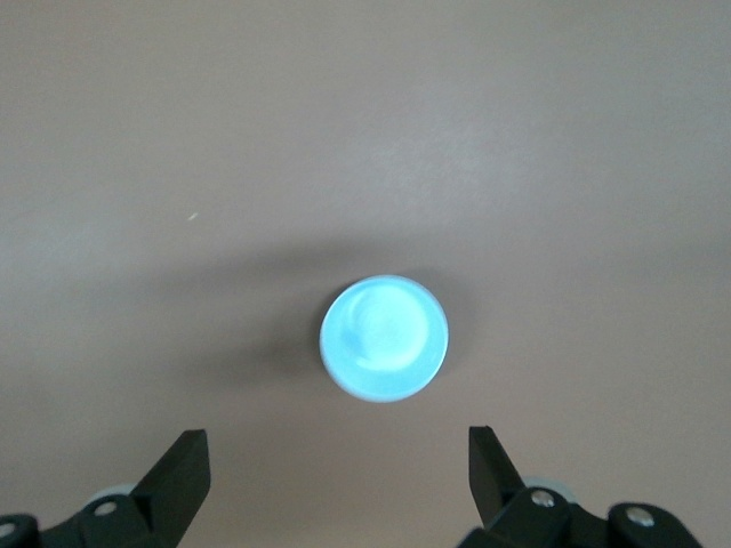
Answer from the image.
**Question:** Where in the image can you see the blue bowl?
**Answer:** (384, 338)

